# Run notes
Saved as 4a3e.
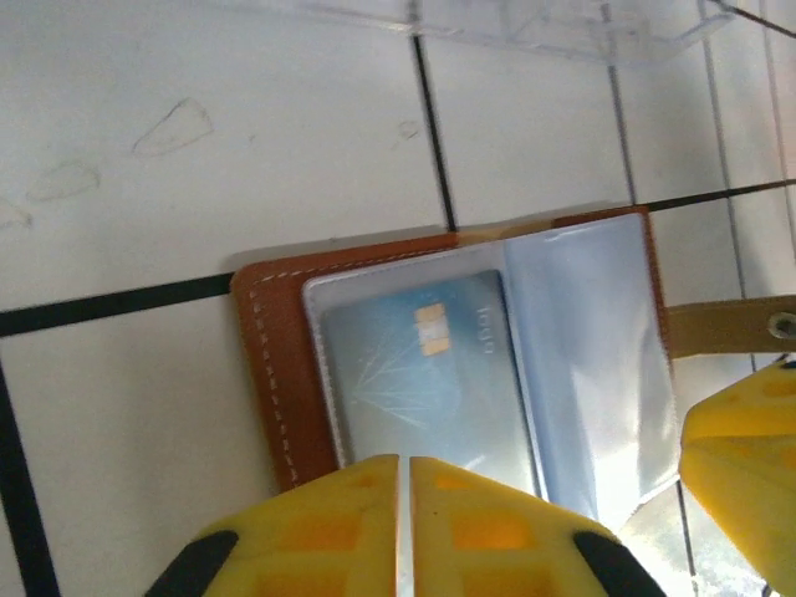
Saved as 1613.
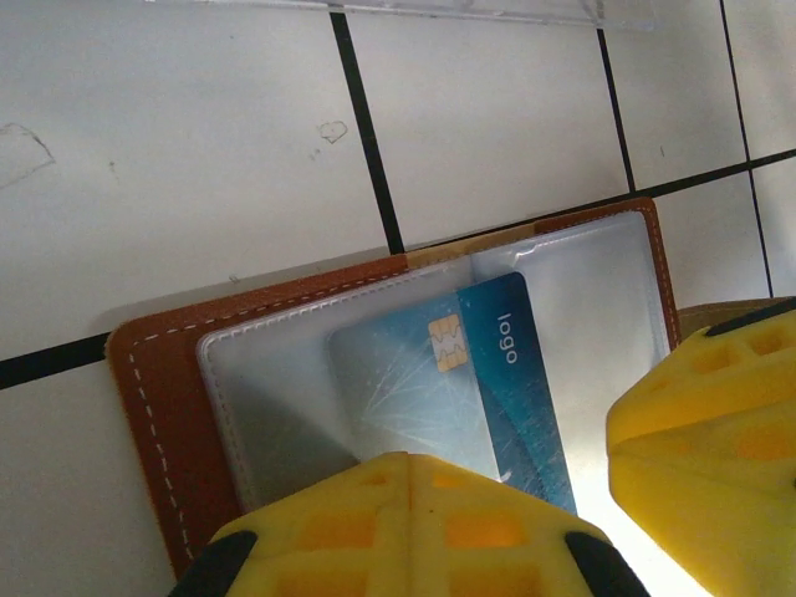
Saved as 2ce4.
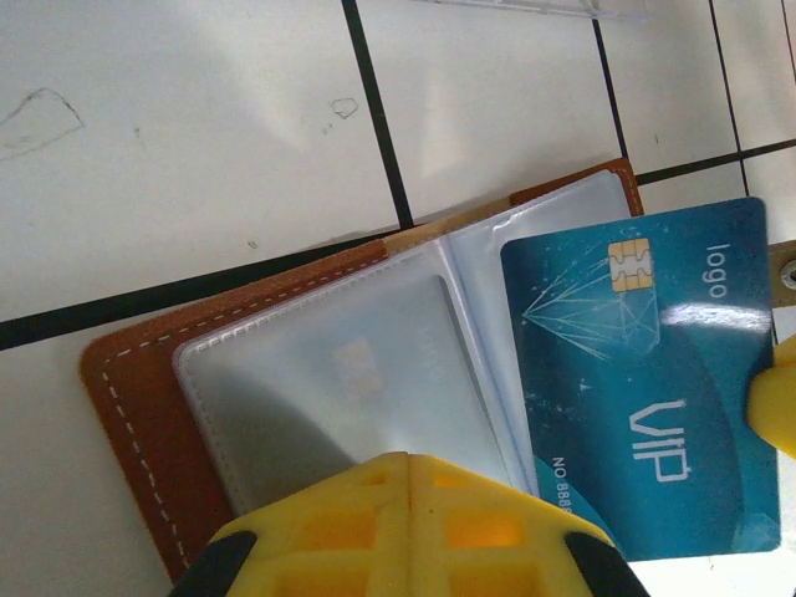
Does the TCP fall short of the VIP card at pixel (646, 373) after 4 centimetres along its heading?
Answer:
Nope.
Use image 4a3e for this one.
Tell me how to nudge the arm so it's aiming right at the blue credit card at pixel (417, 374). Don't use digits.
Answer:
Zero centimetres to the right, one centimetre up.
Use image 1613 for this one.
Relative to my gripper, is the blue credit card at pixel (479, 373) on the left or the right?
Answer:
Right.
